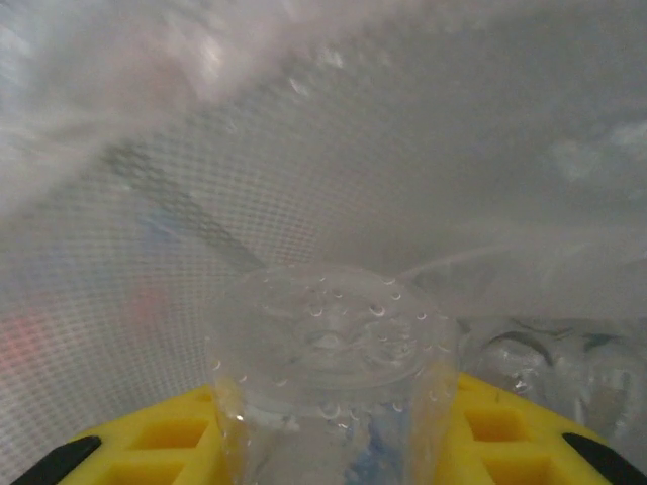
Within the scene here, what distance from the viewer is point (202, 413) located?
71mm

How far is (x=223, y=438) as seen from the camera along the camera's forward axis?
65 millimetres

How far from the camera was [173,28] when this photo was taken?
235 millimetres

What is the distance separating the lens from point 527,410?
70 mm

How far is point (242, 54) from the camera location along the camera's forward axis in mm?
240

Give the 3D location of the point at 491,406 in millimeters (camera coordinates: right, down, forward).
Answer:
(30, 30, 72)

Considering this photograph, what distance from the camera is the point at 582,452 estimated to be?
2.26 inches

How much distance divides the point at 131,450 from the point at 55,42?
0.324 meters

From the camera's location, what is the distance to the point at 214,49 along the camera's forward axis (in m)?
0.241

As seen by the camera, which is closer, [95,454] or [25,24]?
[95,454]

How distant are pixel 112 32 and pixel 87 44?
0.032 metres

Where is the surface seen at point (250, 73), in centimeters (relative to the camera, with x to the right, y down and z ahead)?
(-4.8, -10.9, 25.2)

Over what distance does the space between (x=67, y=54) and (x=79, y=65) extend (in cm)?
1.0

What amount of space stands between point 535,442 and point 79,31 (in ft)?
1.075

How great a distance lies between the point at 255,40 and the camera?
0.233 meters
